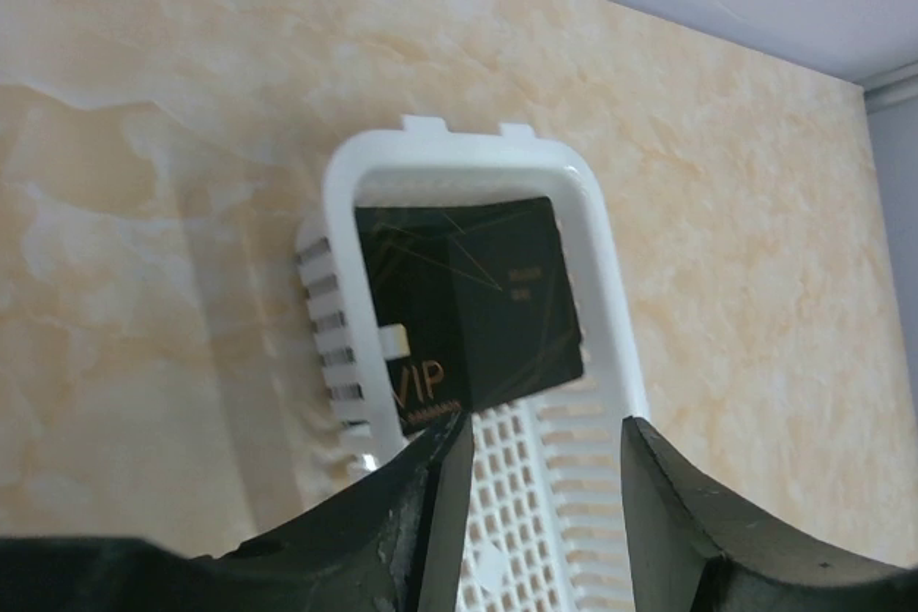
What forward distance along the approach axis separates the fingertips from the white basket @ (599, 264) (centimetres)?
Counting only the direction the gripper points, the white basket @ (599, 264) is ahead of the jaw tips by 8.1 cm.
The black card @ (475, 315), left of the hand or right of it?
In this image, the black card @ (475, 315) sits on the gripper's left.
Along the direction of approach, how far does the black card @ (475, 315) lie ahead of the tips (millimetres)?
Along the tool axis, the black card @ (475, 315) sits beyond the tool tip by 52 mm.
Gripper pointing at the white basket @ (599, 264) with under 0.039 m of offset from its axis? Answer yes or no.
yes
